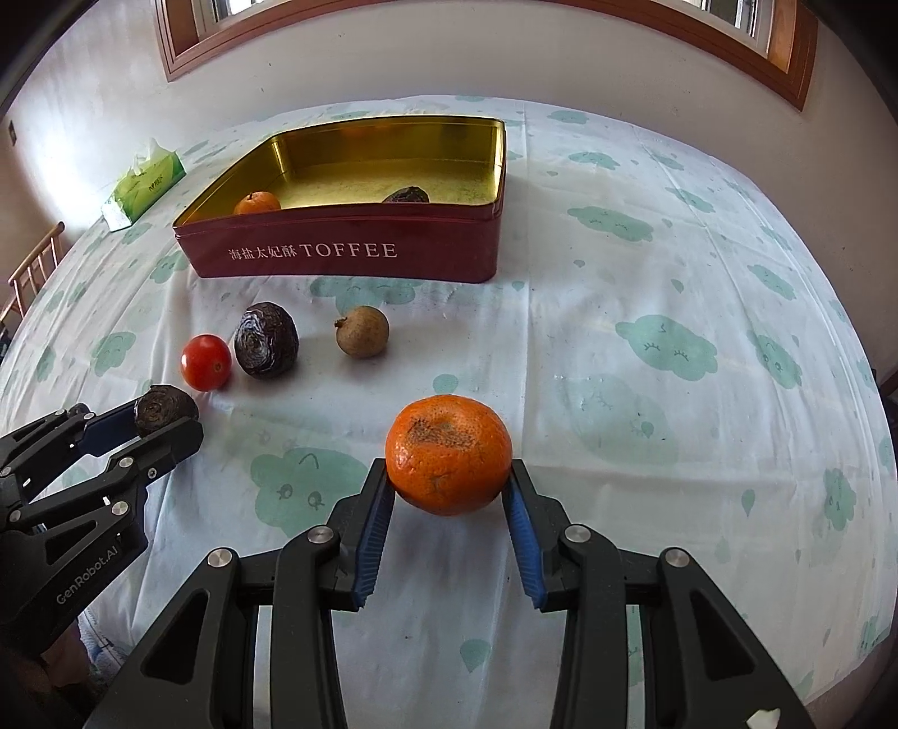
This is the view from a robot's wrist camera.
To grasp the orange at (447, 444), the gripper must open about 4.0 centimetres.
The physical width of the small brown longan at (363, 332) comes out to 2.5 centimetres.
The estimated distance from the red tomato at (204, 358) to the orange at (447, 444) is 13.7 centimetres.
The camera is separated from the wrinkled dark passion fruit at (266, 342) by 14.9 centimetres.
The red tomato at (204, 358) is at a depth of 14.6 centimetres.
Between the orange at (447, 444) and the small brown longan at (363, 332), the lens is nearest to the orange.
